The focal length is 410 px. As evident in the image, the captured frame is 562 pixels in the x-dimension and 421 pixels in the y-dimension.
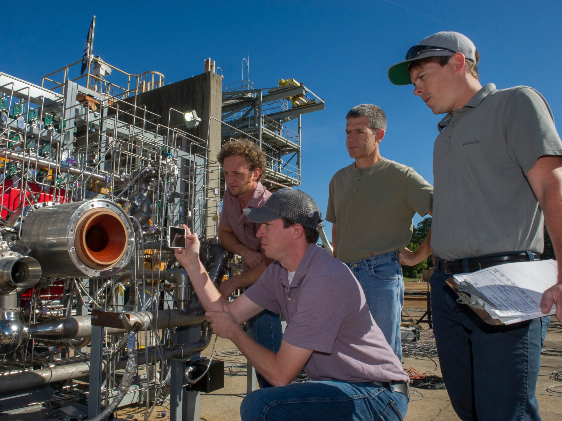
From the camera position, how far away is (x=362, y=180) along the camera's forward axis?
102 inches

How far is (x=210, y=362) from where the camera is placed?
107 inches

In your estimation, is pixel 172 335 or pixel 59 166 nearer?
pixel 172 335

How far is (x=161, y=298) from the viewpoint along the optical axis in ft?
17.4

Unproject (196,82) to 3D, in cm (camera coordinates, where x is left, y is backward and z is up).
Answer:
(256, -1228, 384)

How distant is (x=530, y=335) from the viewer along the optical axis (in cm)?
130

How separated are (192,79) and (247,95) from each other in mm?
3925

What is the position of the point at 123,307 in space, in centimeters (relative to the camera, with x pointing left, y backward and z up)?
(170, -437, -104)

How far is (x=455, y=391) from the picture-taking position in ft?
5.28

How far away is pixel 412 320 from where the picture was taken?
8.22m

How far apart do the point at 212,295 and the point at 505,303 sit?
1.25 metres

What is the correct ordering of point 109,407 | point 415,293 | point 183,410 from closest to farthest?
1. point 109,407
2. point 183,410
3. point 415,293

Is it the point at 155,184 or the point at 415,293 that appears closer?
the point at 155,184

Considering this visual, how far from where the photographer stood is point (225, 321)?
173 cm

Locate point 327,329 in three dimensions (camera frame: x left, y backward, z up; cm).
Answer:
(-17, -146, -42)

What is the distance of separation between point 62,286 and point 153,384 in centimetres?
137

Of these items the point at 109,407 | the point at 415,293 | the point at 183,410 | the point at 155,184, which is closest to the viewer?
the point at 109,407

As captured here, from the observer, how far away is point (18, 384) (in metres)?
2.31

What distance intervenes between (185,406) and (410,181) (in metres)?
2.06

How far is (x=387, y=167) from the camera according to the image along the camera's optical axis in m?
2.56

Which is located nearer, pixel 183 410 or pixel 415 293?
pixel 183 410

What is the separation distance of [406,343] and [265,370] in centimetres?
554

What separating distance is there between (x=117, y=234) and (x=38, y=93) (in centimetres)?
461
